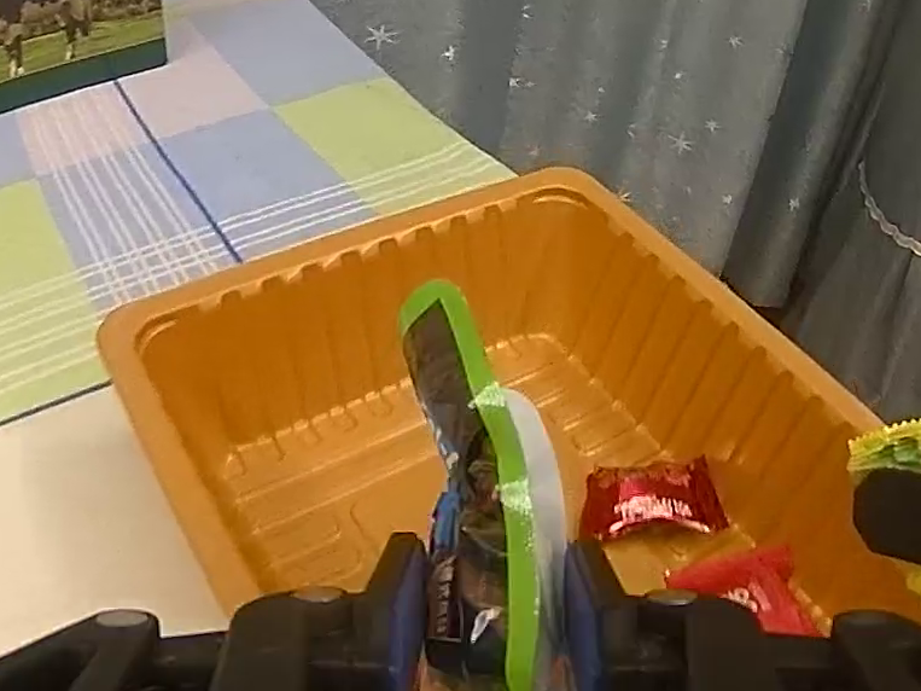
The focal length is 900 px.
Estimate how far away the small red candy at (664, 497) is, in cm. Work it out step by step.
Real size ≈ 5.0 cm
Edge pixels: (584, 502), (716, 494)
Size in the image = √((716 - 584)² + (502 - 494)²) = 132 px
Depth = focal length · real size / size in the image = 900 · 5.0 / 132 = 34.1 cm
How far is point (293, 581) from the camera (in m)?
0.30
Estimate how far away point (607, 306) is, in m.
0.37
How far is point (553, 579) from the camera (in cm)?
13.1
